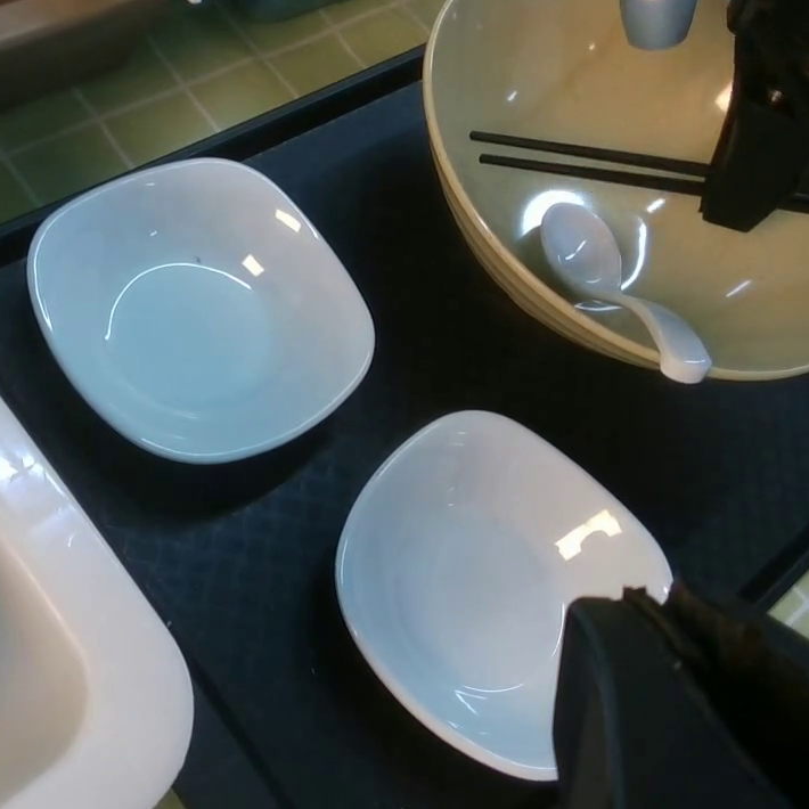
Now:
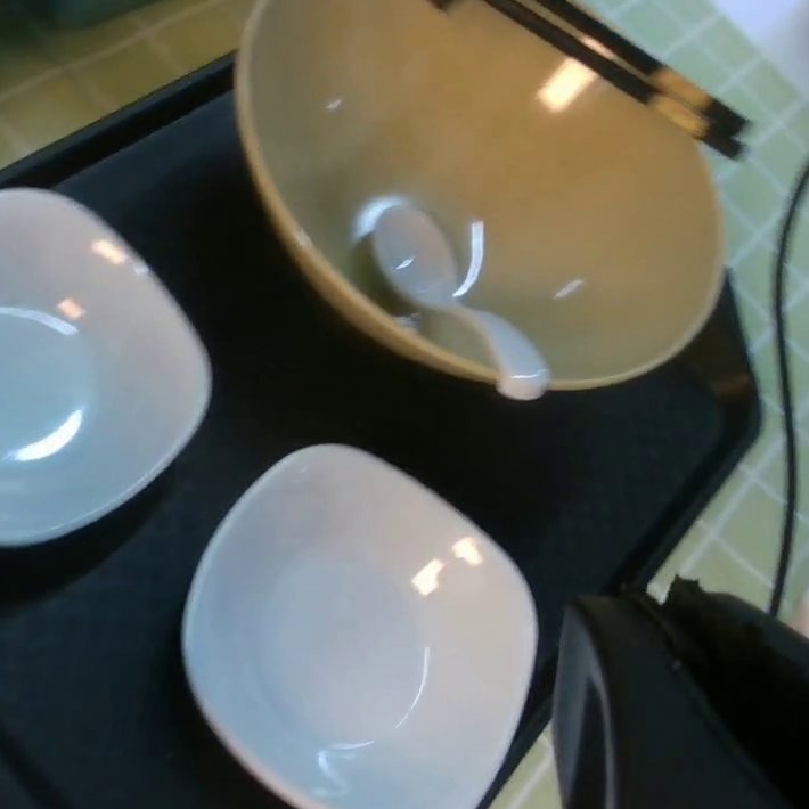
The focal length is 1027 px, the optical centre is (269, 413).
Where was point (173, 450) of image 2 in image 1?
[336, 400]
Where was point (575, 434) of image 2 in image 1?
[728, 434]
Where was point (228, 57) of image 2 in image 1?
[411, 52]
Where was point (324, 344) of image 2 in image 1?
[483, 324]
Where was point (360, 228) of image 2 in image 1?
[531, 221]
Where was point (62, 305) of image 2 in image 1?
[244, 263]
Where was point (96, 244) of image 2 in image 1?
[277, 213]
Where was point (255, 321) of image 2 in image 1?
[420, 297]
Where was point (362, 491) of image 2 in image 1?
[513, 459]
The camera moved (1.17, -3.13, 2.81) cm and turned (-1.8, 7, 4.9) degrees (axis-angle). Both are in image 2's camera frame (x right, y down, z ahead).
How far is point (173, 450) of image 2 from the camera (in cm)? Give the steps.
Match in image 1: (336, 400)
Lens distortion: small
With the camera's turn undone = (336, 400) rotated by (1.8, -7, -4.9) degrees = (208, 367)
Disparity in y = 367 - 450 = -83 px
Pixels from centre = 367 - 413 = -46 px
Depth = (focal length × move down - pixels from centre × move ahead) / disparity = (1027 × (-3.13) - (-46) × 2.81) / (-83) = (-3214.51 - (-129.26)) / (-83) = -3085.25 / (-83) = 37.2 cm
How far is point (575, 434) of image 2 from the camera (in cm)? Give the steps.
Match in image 1: (728, 434)
Lens distortion: small
With the camera's turn undone = (728, 434) rotated by (1.8, -7, -4.9) degrees = (584, 369)
Disparity in y = 369 - 434 = -65 px
Pixels from centre = 369 - 413 = -44 px
Depth = (focal length × move down - pixels from centre × move ahead) / disparity = (1027 × (-3.13) - (-44) × 2.81) / (-65) = (-3214.51 - (-123.64)) / (-65) = -3090.87 / (-65) = 47.6 cm
